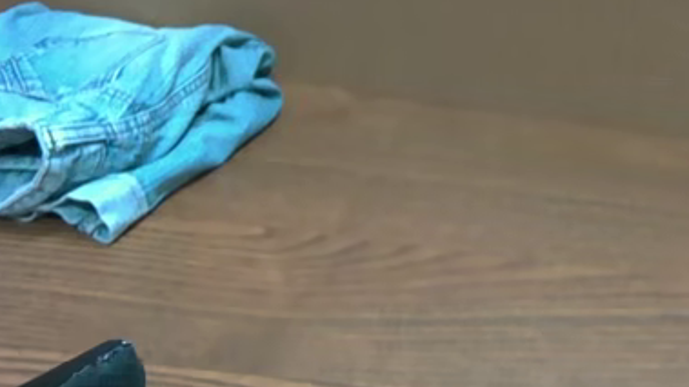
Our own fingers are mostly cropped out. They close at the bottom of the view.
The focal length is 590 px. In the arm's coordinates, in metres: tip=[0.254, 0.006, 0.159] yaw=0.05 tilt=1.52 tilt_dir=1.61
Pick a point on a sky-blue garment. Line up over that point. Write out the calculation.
Sky-blue garment: pixel (60, 117)
Where the gripper would land: below the image
Error right in the image ≈ -0.200 m
Error up in the image ≈ 0.246 m
Image right, in the arm's axes = (cos(yaw), sin(yaw)) = (cos(0.05), sin(0.05)) = (0.999, 0.050)
Image up, in the arm's axes = (-sin(yaw), cos(yaw)) = (-0.050, 0.999)
Move = error right · image right + error up · image up = -0.200 · (0.999, 0.050) + 0.246 · (-0.050, 0.999) = (-0.212, 0.236) m
Goal = tip + move = (0.254, 0.006) + (-0.212, 0.236) = (0.042, 0.242) m
Distance to move = √((-0.212)² + 0.236²) = 0.317 m
Already lined up (within 0.02 m)? 0.317 ≥ 0.02, so no
